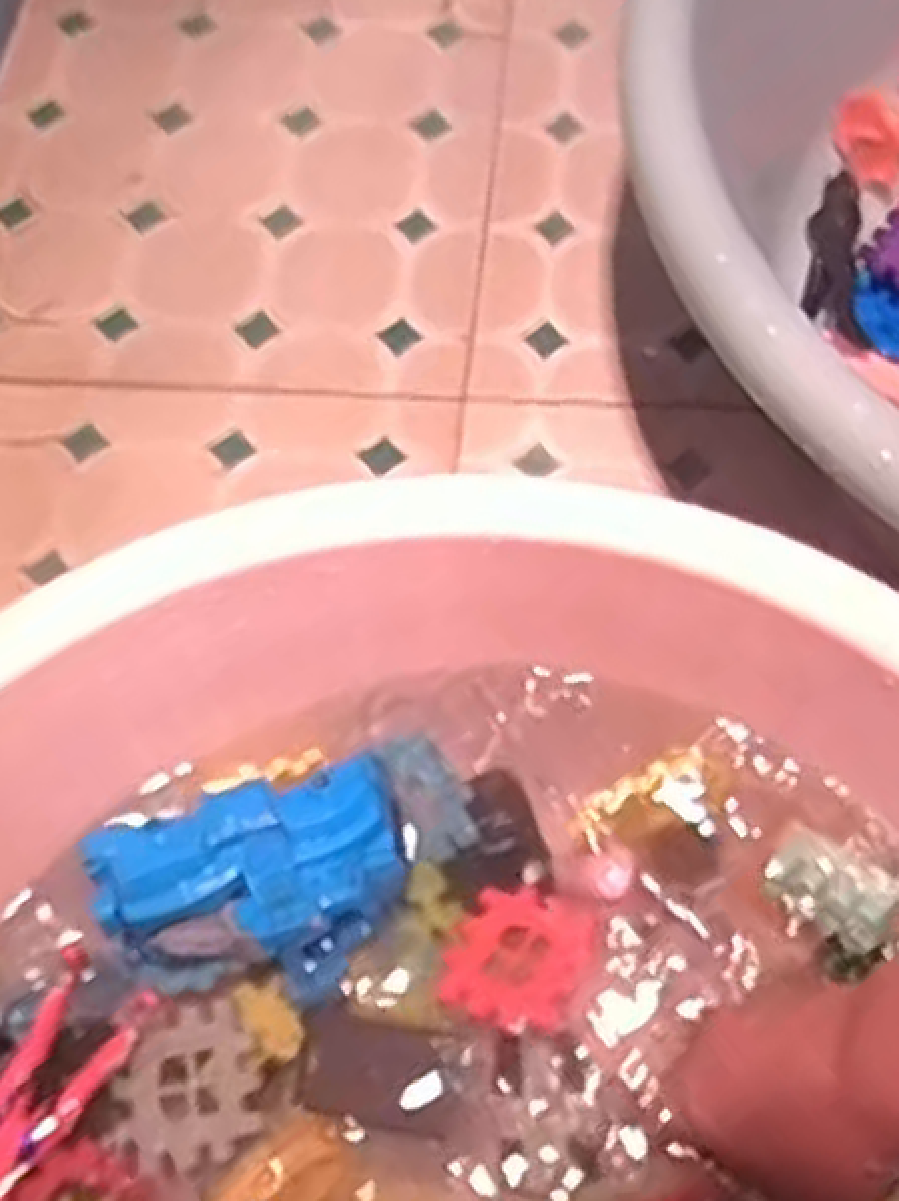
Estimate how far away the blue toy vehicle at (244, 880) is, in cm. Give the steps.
Opposite edges: (81, 862), (408, 862)
Actual span ≈ 12.0 cm
Apparent span = 408 − 81 = 327 px
Focal length ≈ 1440 px
Distance = focal length × actual span / apparent span = 1440 × 12.0 / 327 = 52.8 cm
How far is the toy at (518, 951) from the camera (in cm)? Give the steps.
Opposite edges: (443, 958), (595, 958)
Actual span ≈ 5.6 cm
Apparent span = 595 − 443 = 152 px
Distance = focal length × actual span / apparent span = 1440 × 5.6 / 152 = 53.1 cm
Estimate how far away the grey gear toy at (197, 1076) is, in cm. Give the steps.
Opposite edges: (188, 1003), (188, 1174)
Actual span ≈ 6.1 cm
Apparent span = 1174 − 1003 = 171 px
Distance = focal length × actual span / apparent span = 1440 × 6.1 / 171 = 51.4 cm
